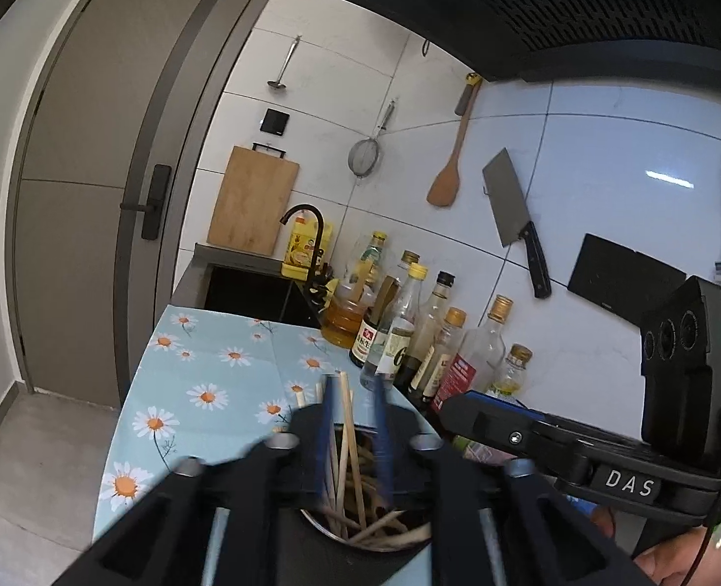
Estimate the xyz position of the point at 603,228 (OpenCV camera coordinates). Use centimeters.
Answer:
(34.5, -9.7, 32.4)

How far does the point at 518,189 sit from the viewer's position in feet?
1.49

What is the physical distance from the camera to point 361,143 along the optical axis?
1.00 meters

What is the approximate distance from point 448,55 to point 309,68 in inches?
20.21

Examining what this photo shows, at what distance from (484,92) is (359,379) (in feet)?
2.34

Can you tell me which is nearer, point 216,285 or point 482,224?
point 482,224

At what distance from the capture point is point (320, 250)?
44.69 inches

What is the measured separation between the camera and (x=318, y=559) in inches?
4.44

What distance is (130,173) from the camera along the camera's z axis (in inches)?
32.04

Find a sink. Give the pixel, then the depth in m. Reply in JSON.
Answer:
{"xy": [254, 293], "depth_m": 1.056}

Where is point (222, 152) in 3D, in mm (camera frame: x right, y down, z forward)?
(-484, -505, 920)

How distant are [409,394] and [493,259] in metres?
0.29

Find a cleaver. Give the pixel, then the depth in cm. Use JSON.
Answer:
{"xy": [510, 214], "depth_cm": 47.5}

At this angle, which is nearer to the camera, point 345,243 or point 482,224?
point 482,224

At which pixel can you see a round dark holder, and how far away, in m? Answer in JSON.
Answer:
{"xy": [333, 564], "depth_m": 0.110}

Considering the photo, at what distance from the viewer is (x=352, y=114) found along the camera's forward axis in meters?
1.04

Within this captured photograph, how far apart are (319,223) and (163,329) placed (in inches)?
24.76

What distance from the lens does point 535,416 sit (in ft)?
0.36

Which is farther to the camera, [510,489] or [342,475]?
[342,475]

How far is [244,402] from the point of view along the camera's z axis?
0.40 meters
